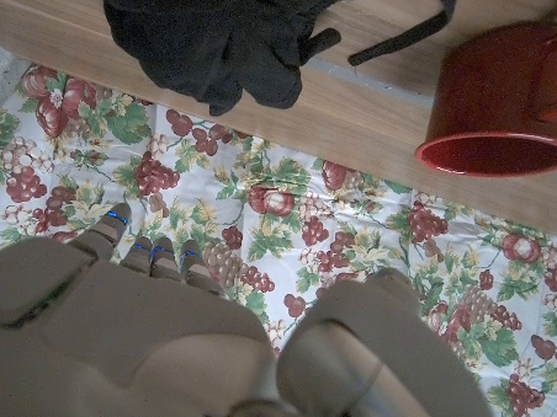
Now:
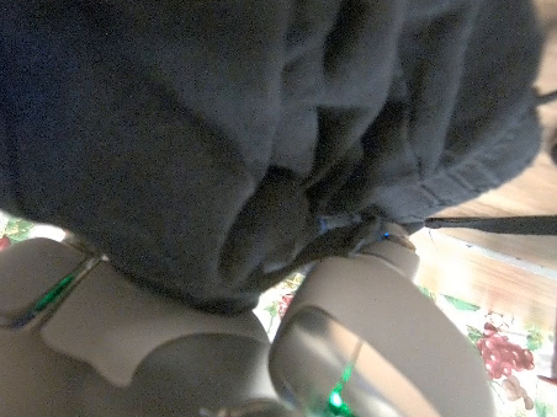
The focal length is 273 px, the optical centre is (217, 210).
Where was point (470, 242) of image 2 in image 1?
[385, 82]
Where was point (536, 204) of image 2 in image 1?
[412, 10]
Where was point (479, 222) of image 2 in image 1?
[383, 44]
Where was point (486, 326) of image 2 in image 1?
[415, 203]
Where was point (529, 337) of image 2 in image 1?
[446, 210]
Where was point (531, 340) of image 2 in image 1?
[448, 211]
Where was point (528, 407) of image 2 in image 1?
[439, 260]
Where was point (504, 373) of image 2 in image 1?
[425, 237]
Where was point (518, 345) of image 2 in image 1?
[437, 216]
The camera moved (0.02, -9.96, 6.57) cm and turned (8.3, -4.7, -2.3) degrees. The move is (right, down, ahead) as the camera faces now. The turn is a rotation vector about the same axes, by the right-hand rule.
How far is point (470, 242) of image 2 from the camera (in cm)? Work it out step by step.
Same point in image 1: (385, 82)
Lens distortion: small, but non-square pixels can throw off triangulation
Depth by eye ≈ 22.1 cm
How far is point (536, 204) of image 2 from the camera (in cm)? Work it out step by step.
Same point in image 1: (412, 10)
Lens distortion: small, but non-square pixels can throw off triangulation
Depth by eye ≈ 14.4 cm
